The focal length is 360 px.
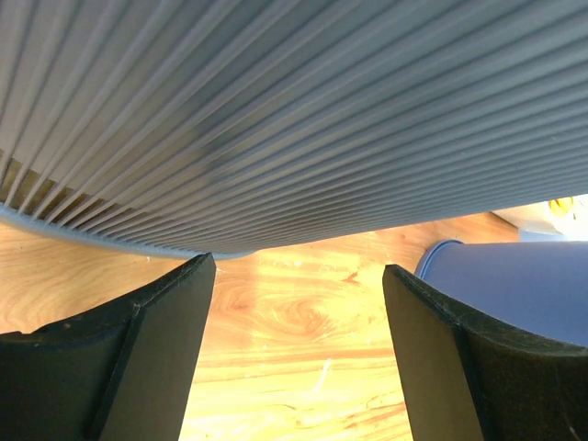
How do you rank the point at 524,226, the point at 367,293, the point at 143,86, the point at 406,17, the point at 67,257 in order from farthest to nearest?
the point at 524,226
the point at 367,293
the point at 67,257
the point at 143,86
the point at 406,17

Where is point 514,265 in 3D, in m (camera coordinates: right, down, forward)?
(0.237, 0.046, 0.391)

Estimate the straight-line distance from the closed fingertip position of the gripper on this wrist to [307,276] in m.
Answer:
0.188

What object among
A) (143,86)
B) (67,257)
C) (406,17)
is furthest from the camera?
(67,257)

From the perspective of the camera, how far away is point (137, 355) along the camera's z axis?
81 millimetres

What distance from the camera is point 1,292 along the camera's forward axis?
19.1 centimetres

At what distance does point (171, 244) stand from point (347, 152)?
15.1 centimetres

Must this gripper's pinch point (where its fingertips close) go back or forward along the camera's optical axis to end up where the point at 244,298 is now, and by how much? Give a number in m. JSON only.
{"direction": "forward", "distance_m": 0.139}

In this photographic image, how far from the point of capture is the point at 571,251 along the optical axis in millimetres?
368

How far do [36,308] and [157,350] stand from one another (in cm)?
15.5

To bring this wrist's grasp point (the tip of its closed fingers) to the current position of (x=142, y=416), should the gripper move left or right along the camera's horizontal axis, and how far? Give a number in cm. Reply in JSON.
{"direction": "left", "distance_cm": 3.7}

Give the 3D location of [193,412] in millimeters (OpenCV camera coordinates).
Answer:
(-74, 132, 249)

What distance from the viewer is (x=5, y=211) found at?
17.7cm

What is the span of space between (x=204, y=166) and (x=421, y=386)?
92 millimetres

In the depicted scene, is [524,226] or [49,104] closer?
[49,104]

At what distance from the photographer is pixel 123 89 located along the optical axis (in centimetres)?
8.8

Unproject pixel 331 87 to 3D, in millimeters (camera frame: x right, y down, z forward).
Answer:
(7, -30, 80)

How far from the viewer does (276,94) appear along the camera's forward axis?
0.084 metres

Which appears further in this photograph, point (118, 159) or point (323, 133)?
point (118, 159)

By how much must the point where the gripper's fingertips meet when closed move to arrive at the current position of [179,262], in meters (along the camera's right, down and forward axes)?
(-0.086, 0.009, 0.108)

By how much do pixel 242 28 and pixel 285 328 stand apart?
0.897 feet

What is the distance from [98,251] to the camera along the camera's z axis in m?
0.224

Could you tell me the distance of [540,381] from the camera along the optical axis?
0.051 metres

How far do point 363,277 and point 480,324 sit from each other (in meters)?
0.306

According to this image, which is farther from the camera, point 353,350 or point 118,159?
point 353,350

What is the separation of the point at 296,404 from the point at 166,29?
0.307m

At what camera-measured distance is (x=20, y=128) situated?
0.358 ft
